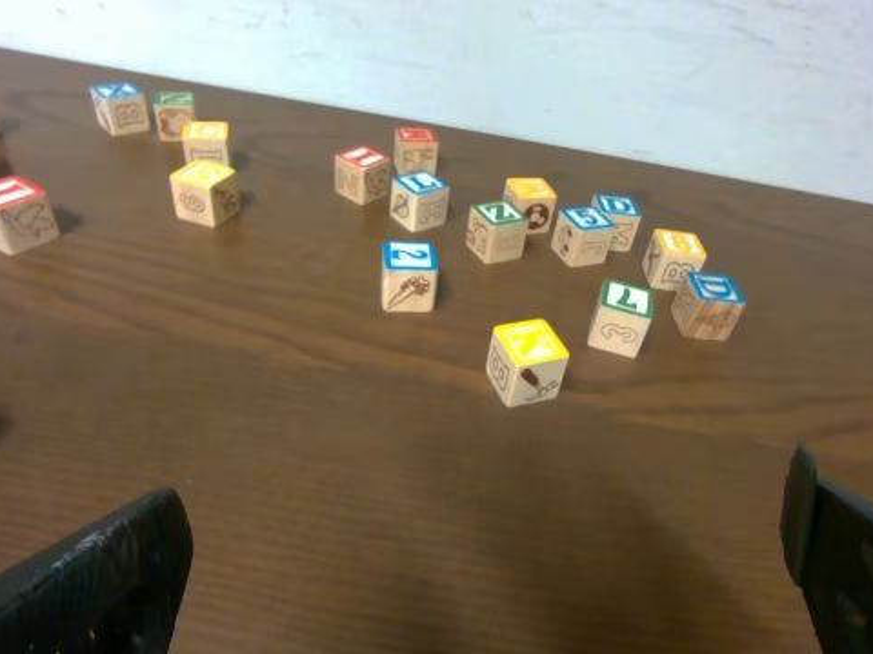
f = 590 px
* **distance from fingertips to the yellow-sided cube near x=528, y=355:** 19.9 cm.
